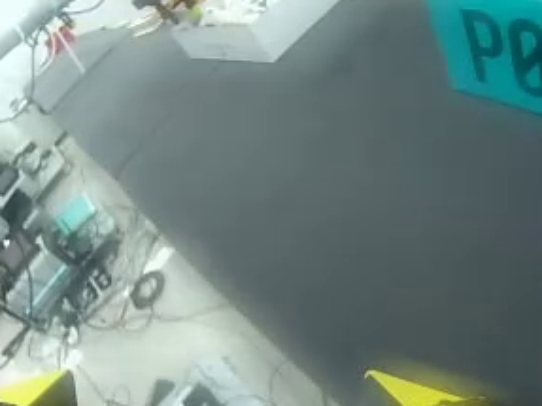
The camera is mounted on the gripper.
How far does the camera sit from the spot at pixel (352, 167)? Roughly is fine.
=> The depth is 50 centimetres.
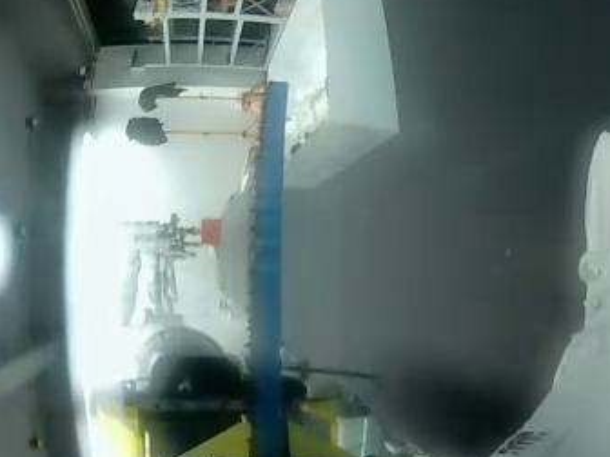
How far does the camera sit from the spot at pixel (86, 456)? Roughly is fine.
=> The depth is 367 centimetres.
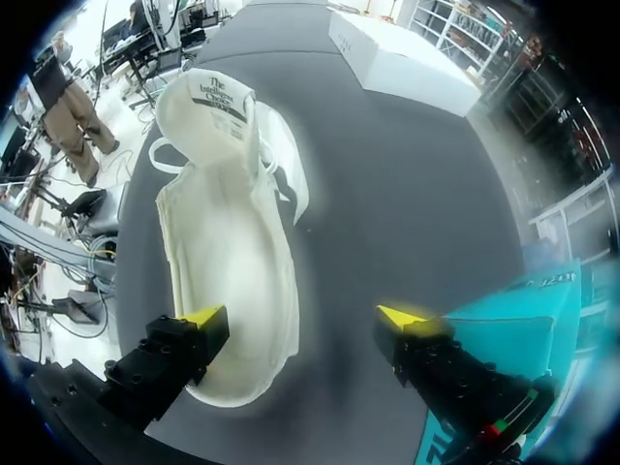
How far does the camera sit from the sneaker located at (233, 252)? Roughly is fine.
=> The depth is 18 centimetres.
